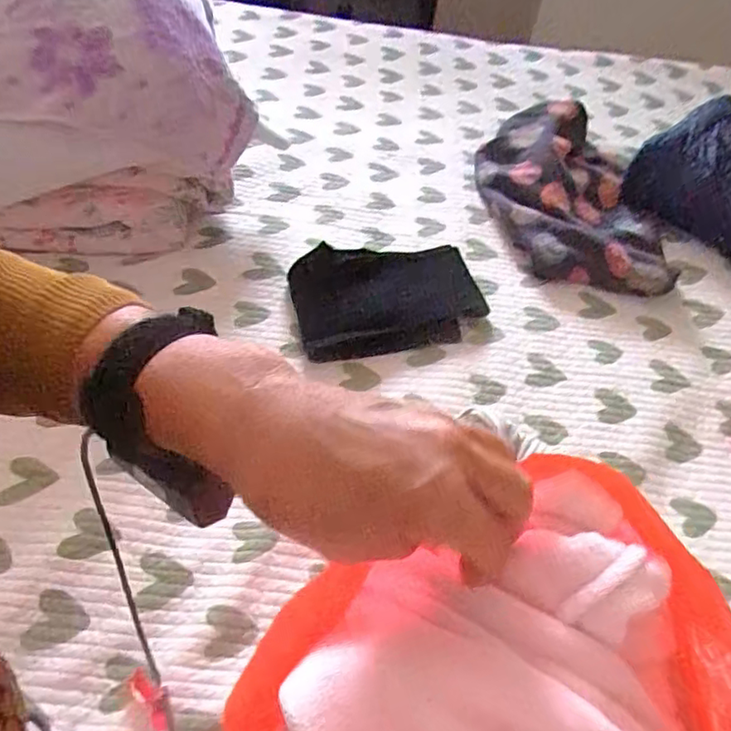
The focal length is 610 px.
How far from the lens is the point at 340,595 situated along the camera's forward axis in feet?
1.009

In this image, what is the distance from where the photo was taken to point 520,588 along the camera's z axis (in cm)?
28.8

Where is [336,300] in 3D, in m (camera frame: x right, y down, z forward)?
(-0.036, -0.083, 0.781)

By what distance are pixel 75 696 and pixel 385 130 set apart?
0.950 meters

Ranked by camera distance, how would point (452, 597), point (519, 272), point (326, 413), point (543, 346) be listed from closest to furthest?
point (326, 413) → point (452, 597) → point (543, 346) → point (519, 272)

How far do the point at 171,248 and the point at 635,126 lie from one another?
0.924 meters

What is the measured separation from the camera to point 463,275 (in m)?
0.818

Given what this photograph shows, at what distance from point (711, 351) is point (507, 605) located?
2.109 feet

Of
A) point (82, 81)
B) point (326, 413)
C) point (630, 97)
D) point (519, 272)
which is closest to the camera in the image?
point (326, 413)

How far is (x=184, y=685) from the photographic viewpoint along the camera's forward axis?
1.644 feet

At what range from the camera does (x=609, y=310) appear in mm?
825

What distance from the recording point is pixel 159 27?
683 mm

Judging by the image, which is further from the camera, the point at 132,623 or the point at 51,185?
the point at 51,185

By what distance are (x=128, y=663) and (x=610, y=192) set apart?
2.945 ft

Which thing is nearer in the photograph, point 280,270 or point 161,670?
point 161,670

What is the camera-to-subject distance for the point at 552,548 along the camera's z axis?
286mm

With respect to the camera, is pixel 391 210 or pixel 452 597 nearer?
pixel 452 597

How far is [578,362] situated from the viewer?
2.497 ft

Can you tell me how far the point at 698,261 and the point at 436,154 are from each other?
443 mm

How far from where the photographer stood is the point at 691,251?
2.952 ft

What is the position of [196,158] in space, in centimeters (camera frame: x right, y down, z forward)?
(-20.3, -24.9, 73.9)

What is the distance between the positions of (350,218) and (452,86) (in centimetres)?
47.4

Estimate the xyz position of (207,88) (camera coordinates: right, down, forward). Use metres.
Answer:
(-0.184, -0.324, 0.717)
